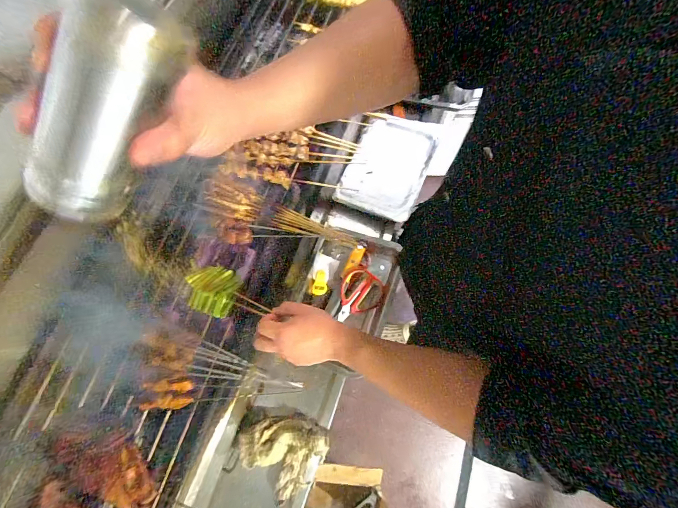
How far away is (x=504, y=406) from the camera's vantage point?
1.733ft

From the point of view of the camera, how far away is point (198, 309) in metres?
0.566

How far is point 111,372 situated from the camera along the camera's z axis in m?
0.540

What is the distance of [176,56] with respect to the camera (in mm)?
191

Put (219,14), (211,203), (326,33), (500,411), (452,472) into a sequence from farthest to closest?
1. (452,472)
2. (219,14)
3. (211,203)
4. (500,411)
5. (326,33)

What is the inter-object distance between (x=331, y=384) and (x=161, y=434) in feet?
1.172

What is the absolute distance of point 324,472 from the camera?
84.3 centimetres

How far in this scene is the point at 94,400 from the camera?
531 mm

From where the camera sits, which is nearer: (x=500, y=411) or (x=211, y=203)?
(x=500, y=411)

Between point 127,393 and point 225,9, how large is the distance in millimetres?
845

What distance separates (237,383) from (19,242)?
0.367m

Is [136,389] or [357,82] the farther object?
[136,389]

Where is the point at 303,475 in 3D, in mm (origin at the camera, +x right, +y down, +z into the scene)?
(-72, 451, 672)

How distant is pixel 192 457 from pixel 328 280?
43.3cm

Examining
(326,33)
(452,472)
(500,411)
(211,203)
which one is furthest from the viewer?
(452,472)

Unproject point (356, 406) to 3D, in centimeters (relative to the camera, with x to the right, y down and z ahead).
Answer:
(8.5, 76.2, 164.2)

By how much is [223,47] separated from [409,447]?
170.7cm

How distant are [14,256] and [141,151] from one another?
402 mm

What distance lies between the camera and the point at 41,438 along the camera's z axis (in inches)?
20.88

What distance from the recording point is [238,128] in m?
0.284

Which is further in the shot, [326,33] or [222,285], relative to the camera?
[222,285]

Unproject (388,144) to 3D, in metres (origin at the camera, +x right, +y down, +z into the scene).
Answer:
(0.133, -0.293, 0.884)

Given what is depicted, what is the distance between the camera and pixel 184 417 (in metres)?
0.535
